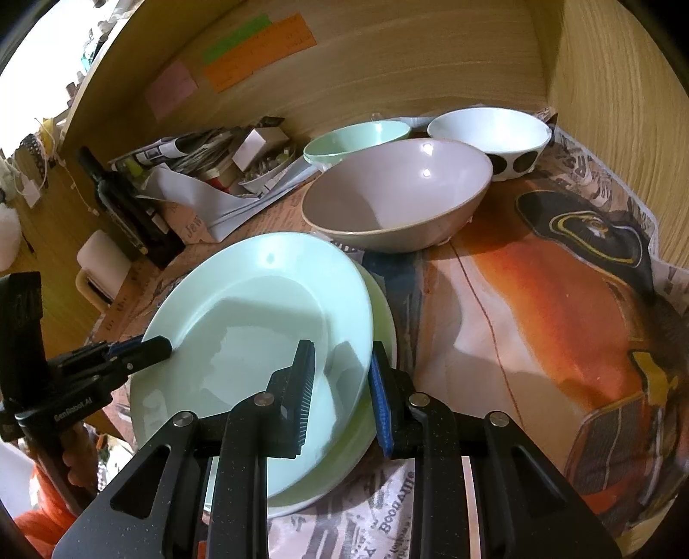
<question>Okay, the grey-pink bowl seen at [400, 194] versus the spot at pixel [245, 376]: which one's closer to the camera?</question>
<answer>The spot at pixel [245, 376]</answer>
<question>Estimate the real-world distance between the pale green plate seen at [259, 310] and the grey-pink bowl seen at [400, 194].</question>
<answer>7.3 inches</answer>
<question>Is it the pale green plate seen at [259, 310] or the dark bottle seen at [125, 202] that's farther from the camera?</question>
<answer>The dark bottle</answer>
<question>Which is closer to the camera if you compare the green bowl seen at [358, 137] and the spot at pixel [321, 159]?</question>
<answer>The spot at pixel [321, 159]</answer>
<question>Roughly how far is the dark bottle seen at [125, 202] from the green bowl seen at [358, 137] in the actual scene?</question>
<answer>15.7 inches</answer>
